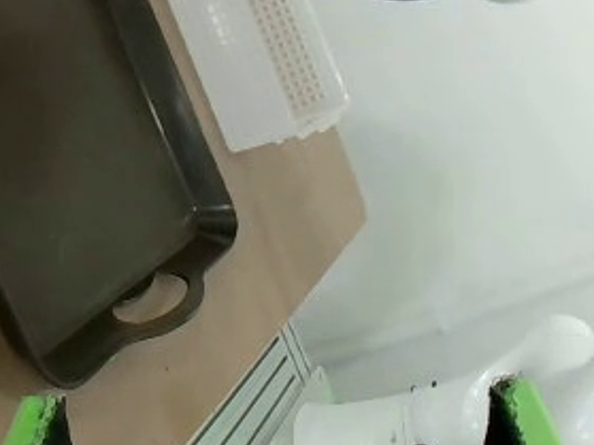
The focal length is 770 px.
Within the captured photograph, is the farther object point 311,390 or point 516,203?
point 516,203

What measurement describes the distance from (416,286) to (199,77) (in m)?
1.260

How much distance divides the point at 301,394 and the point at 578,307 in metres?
1.003

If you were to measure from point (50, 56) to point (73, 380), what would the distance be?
0.740 ft

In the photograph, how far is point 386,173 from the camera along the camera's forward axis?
5.903 feet

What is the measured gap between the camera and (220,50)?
0.703m

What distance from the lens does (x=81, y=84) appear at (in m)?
0.526

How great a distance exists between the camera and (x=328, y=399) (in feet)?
3.710

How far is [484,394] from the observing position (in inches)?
36.08

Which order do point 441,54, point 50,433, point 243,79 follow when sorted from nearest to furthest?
1. point 50,433
2. point 243,79
3. point 441,54

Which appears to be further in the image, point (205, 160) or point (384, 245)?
point (384, 245)

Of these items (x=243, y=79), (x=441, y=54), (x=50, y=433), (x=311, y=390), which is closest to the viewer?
(x=50, y=433)

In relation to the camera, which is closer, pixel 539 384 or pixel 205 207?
pixel 205 207

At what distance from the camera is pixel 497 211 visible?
5.809 ft

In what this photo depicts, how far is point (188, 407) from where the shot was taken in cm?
53.8

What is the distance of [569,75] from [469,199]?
370 mm

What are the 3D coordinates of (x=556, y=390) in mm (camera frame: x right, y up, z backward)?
(300, -196, -845)

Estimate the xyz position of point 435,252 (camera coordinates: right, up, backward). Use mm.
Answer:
(333, -73, -1837)

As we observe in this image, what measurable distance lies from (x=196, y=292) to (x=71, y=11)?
0.742 feet

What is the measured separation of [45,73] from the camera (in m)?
0.490

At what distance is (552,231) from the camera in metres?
1.756

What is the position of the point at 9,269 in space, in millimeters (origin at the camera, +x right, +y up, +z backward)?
(-160, -27, -410)

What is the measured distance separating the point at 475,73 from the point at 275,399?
3.197ft
